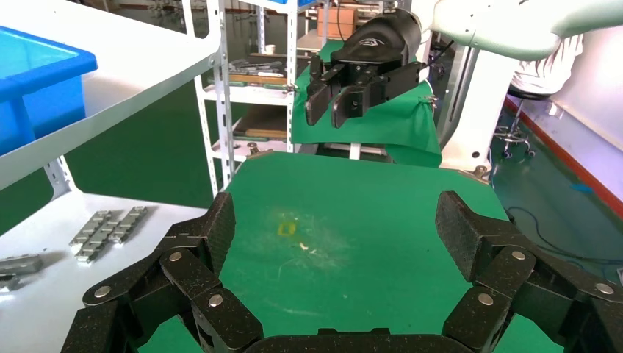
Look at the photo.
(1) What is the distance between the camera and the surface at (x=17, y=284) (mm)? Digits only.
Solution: 575
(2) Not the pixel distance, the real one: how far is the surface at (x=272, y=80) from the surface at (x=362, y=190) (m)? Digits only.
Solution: 1.139
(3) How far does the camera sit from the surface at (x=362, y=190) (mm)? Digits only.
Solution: 733
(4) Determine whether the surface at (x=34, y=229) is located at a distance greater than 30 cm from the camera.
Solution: yes
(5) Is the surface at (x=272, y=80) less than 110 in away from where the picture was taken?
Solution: yes
